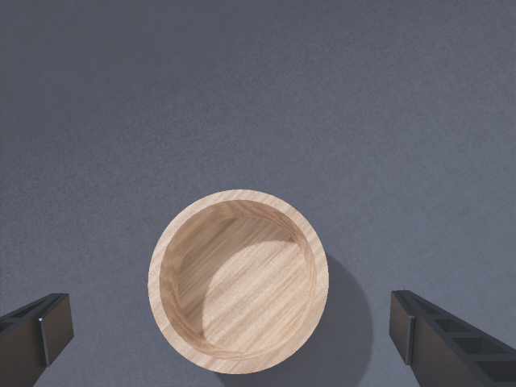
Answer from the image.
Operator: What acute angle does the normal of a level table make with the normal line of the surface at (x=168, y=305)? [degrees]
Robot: 88
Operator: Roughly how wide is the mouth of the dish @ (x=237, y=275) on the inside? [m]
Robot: 0.06
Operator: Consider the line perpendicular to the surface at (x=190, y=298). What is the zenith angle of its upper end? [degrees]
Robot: 0
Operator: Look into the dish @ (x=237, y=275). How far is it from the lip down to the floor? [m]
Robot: 0.02
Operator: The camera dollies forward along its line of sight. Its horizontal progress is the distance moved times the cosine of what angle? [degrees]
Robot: 72
